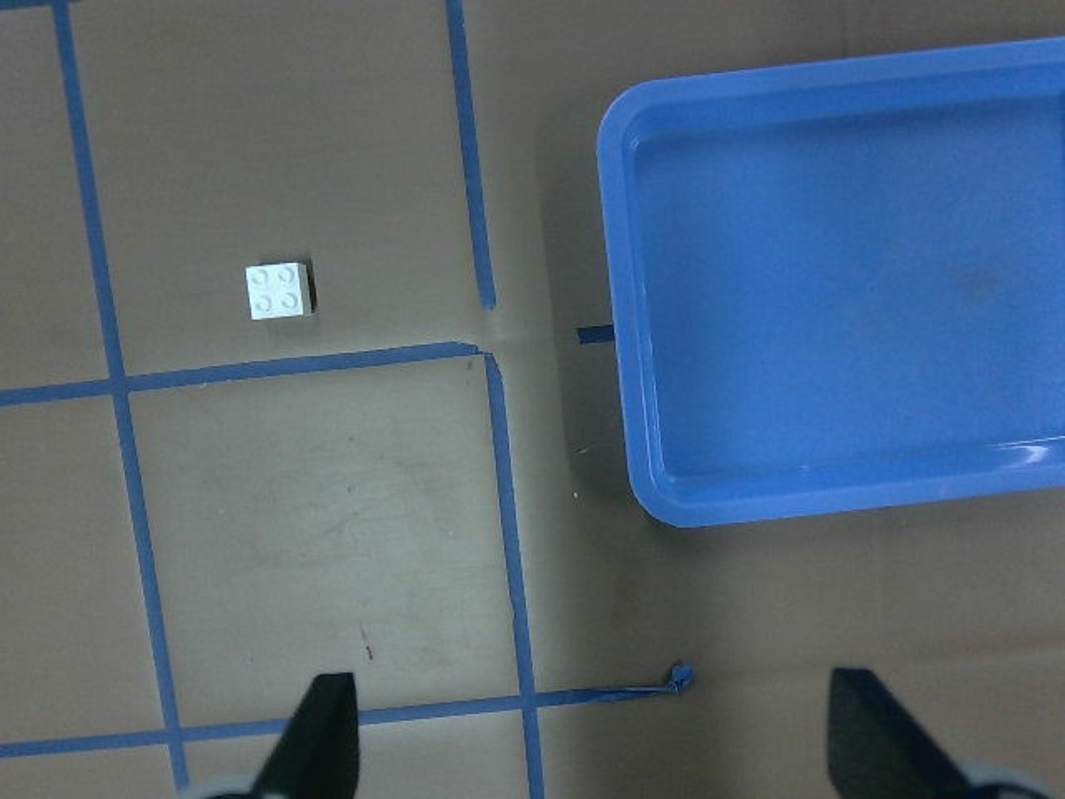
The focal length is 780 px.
How wide do my fingers need to spread to hold the white block at (278, 287)? Report lengths in millimetres. Just the number.
36

Now find how far the tray at (837, 232) is from the white block at (278, 287). Report lengths in millimetres. Just the number.
345

What depth would a depth sensor at the camera report for the white block at (278, 287)? Report lengths in millimetres. Just the number.
477

